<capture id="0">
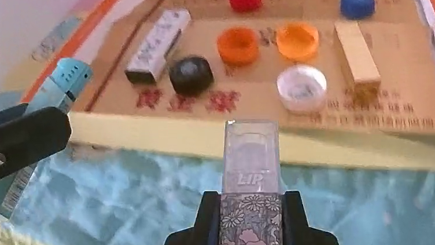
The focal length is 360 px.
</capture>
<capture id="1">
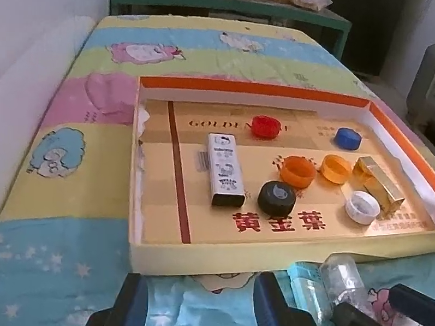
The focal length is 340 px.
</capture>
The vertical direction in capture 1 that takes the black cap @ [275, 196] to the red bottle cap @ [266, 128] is up.
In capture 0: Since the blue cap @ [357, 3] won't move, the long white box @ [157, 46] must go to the right in the image to meet it.
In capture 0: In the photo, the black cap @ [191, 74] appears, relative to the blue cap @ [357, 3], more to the left.
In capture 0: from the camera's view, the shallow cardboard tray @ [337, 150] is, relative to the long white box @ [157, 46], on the right.
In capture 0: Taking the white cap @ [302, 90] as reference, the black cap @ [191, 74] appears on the left side in the photo.
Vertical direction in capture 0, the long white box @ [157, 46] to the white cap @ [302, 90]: down.
